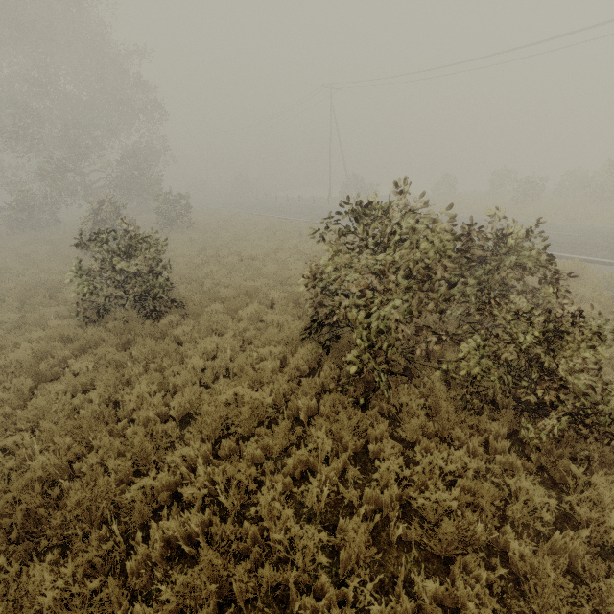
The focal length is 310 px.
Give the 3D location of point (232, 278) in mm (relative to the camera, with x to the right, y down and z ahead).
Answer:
(-2918, -1111, 12047)

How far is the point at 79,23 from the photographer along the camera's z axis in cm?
2141

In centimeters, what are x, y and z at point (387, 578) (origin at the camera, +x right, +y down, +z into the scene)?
(88, 300, 339)

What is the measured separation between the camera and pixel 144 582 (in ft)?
11.0

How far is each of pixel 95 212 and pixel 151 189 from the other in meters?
10.4

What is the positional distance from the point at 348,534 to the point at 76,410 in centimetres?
566

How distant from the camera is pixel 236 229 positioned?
19.4m

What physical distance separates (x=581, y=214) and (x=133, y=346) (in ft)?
82.8

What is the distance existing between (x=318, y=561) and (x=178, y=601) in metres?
1.46

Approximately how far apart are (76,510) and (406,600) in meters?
3.82

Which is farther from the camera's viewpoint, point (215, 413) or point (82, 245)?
point (82, 245)

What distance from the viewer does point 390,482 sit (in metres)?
4.09

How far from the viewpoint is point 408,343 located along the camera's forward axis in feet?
24.9

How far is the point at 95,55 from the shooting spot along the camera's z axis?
23.5m

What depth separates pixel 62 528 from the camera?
3865 millimetres

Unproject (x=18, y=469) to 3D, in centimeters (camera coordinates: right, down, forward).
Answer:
(-459, 259, 488)

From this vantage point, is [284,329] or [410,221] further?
[284,329]

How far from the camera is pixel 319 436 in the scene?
453 cm

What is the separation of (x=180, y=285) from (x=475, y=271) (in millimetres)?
10304

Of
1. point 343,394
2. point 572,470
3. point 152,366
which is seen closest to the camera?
point 572,470

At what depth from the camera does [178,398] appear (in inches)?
225

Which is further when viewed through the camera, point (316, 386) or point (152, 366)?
point (152, 366)

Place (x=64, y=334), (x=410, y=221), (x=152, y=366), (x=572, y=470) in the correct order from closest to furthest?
(x=572, y=470), (x=410, y=221), (x=152, y=366), (x=64, y=334)
